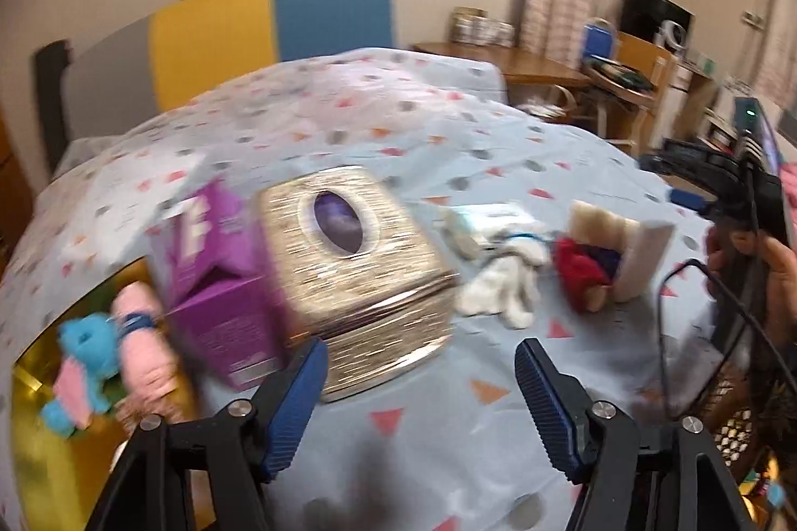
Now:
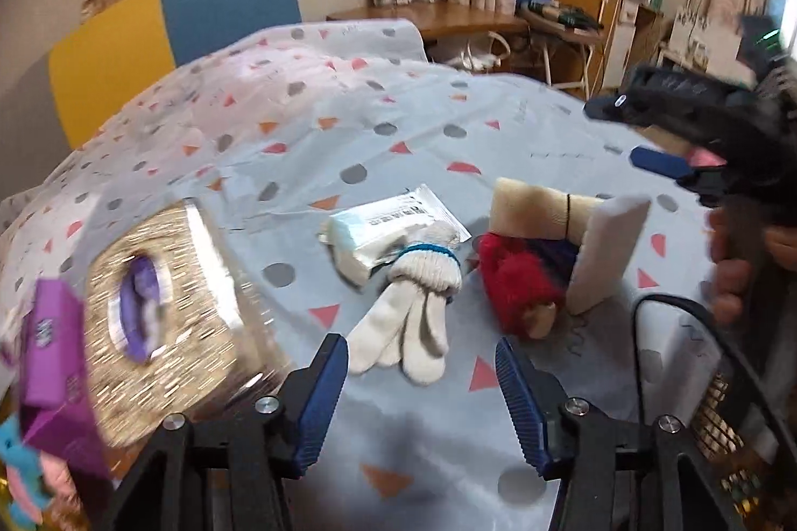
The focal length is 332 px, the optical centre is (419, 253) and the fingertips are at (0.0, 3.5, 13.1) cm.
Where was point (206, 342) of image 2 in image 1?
[412, 250]
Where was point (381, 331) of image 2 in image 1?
[490, 288]
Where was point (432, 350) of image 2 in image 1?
[526, 306]
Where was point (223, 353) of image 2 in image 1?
[427, 257]
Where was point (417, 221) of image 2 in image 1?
[515, 221]
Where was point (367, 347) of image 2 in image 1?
[481, 297]
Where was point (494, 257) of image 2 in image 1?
[568, 253]
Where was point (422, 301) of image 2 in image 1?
[522, 271]
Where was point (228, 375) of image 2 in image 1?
[431, 270]
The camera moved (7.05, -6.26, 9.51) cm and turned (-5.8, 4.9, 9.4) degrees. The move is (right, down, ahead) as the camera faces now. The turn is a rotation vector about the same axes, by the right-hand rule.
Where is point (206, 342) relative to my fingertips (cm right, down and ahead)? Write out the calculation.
Match in image 1: (412, 250)
Lens distortion: too large to triangulate
Estimated depth ≈ 12.4 cm
Right of the camera ≈ -9.7 cm
Down from the camera ≈ 4.1 cm
From the fingertips = (right, down, depth) - fingertips = (-9.7, 4.1, 12.4) - (0.0, 3.5, 13.1) = (-9.7, 0.6, -0.7) cm
Between the fingers? no
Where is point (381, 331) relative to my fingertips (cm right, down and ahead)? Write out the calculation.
Match in image 1: (490, 288)
Lens distortion: small
With the camera's turn undone = (490, 288) rotated by (5.8, -4.9, -9.4) degrees = (463, 245)
Shift in y = 245 - 331 = -86 px
Pixels from centre = 245 - 253 = -8 px
Depth = (focal length × move down - pixels from centre × move ahead) / shift = (332 × (-6.26) - (-8) × 9.51) / (-86) = (-2078.32 - (-76.08)) / (-86) = -2002.24 / (-86) = 23.3 cm
Right of the camera ≈ -2.7 cm
Down from the camera ≈ 5.7 cm
From the fingertips = (right, down, depth) - fingertips = (-2.7, 5.7, 23.3) - (0.0, 3.5, 13.1) = (-2.7, 2.2, 10.2) cm
Between the fingers? no
